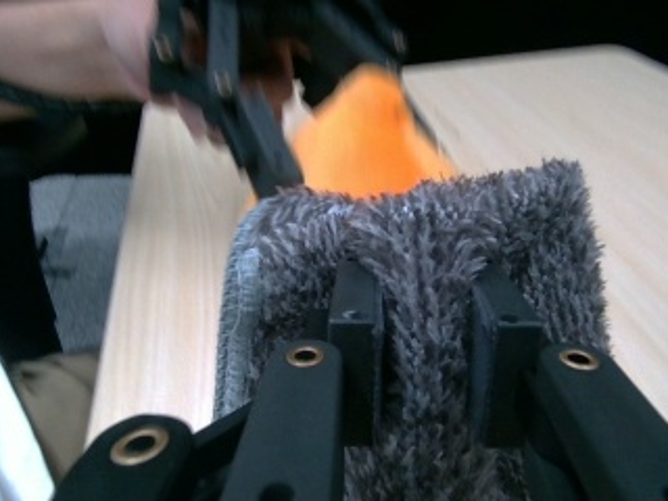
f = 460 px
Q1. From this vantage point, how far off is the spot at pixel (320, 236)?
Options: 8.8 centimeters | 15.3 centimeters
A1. 8.8 centimeters

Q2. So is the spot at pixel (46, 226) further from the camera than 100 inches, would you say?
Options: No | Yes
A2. No

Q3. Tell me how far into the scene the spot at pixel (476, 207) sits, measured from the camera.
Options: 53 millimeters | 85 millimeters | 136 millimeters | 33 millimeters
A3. 85 millimeters

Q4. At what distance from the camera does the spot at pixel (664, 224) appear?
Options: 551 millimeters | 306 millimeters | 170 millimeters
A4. 306 millimeters

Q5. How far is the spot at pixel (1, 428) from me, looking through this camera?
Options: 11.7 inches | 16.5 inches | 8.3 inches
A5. 11.7 inches

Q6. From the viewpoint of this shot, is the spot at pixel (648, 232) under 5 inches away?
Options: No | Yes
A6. No

